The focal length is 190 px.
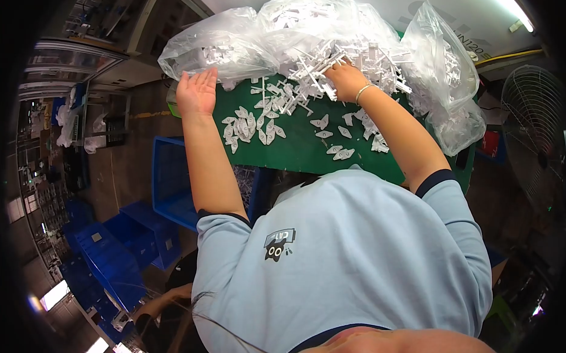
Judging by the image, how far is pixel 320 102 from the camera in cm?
55.7

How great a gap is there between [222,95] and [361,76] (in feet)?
1.567

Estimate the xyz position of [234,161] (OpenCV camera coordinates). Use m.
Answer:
(-0.173, -0.054, 0.651)

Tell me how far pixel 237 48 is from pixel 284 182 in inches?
42.19

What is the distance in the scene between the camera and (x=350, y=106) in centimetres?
54.4

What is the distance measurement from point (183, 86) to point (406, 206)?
43.0 centimetres

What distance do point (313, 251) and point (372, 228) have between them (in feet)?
0.259

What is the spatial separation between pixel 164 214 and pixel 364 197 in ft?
4.274

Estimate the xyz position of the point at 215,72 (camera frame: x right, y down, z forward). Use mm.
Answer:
(-154, -231, 352)

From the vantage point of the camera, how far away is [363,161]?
0.582m

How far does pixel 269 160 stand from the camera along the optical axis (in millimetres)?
627

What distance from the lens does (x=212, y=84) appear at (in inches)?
13.99

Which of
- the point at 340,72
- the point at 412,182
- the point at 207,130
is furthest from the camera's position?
the point at 340,72

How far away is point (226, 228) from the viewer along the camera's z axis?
0.990ft

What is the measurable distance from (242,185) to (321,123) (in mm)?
774

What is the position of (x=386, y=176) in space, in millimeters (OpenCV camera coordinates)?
(357, 1, 578)

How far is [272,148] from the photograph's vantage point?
61.9 cm

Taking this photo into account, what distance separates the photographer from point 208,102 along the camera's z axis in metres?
0.334

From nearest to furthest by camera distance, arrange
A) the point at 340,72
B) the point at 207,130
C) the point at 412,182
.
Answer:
the point at 412,182, the point at 207,130, the point at 340,72

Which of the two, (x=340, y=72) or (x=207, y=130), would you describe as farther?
(x=340, y=72)

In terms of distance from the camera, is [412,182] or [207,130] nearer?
[412,182]

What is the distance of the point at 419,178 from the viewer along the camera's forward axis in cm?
25.9
